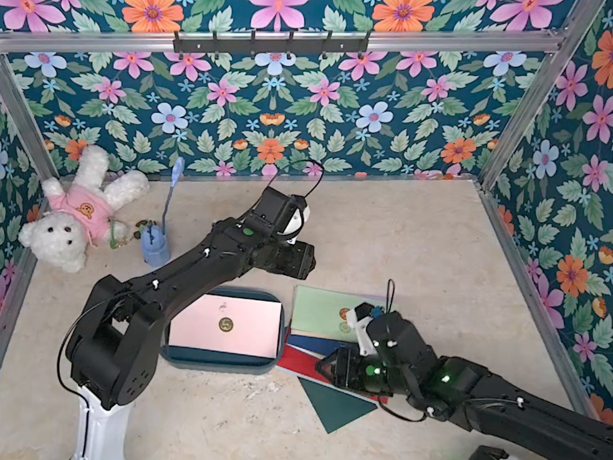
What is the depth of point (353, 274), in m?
1.05
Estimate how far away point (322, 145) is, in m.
1.19
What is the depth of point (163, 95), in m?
1.07
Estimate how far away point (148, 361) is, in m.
0.53
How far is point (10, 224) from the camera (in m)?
1.09
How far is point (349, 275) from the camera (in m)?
1.04
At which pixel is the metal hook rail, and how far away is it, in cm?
(214, 46), 93.3 cm
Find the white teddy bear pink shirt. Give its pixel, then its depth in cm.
(75, 218), 103.2 cm
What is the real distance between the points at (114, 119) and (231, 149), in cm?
30.1
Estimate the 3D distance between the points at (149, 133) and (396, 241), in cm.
66.5
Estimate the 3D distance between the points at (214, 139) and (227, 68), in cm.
20.7
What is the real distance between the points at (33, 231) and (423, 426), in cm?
88.9
